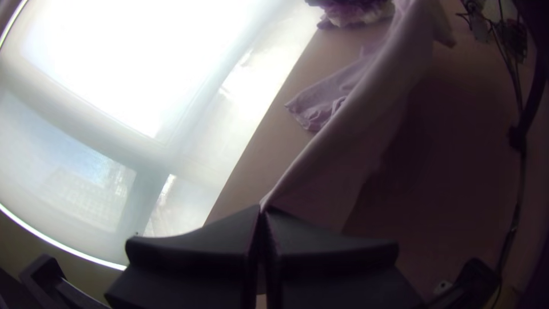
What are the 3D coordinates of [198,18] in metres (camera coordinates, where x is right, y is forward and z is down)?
(-0.229, 0.570, -0.516)

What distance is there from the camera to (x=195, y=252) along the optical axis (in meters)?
0.038

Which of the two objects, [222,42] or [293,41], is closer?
[222,42]

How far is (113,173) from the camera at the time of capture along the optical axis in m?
0.572

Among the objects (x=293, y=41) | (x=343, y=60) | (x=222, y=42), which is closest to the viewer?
(x=343, y=60)

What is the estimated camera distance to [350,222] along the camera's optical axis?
1.058ft

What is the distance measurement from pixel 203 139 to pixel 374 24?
30.15 inches

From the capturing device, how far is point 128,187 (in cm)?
61.6

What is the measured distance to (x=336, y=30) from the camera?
0.610m

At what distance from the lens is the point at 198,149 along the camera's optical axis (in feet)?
2.409

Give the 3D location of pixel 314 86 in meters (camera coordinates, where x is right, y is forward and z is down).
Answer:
(0.160, 0.547, -0.214)

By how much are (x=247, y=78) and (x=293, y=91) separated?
0.750ft

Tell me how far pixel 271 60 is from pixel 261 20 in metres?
0.190

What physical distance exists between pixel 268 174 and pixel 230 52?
0.496m

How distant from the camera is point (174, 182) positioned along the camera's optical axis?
0.715 m

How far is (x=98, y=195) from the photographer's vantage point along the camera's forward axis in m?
0.550

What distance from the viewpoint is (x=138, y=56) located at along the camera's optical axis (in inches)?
20.03

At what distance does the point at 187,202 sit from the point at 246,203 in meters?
0.343

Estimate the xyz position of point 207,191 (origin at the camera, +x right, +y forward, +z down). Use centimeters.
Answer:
(-22.2, 80.2, 13.9)

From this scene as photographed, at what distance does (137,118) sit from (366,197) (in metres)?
0.701

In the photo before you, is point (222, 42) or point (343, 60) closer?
point (343, 60)

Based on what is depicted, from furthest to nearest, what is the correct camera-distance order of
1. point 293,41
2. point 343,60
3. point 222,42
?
point 293,41, point 222,42, point 343,60

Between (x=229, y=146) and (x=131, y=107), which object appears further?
(x=229, y=146)
